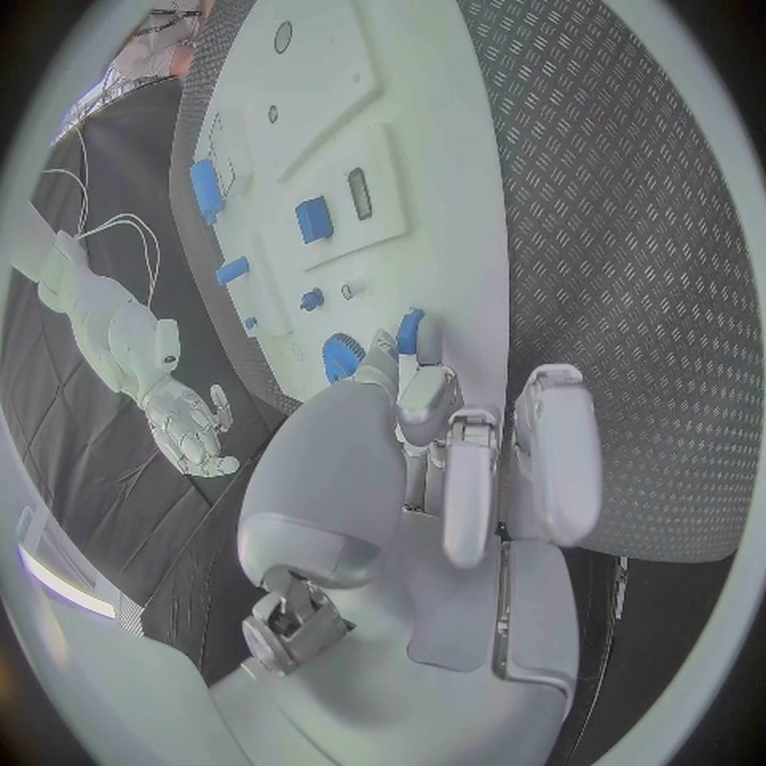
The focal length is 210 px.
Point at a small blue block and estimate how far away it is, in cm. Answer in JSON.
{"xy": [315, 222], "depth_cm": 12.1}
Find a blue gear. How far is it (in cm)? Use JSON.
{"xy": [342, 355], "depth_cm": 18.9}
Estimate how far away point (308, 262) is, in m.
0.165
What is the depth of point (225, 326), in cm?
45.2
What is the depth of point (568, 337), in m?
0.094
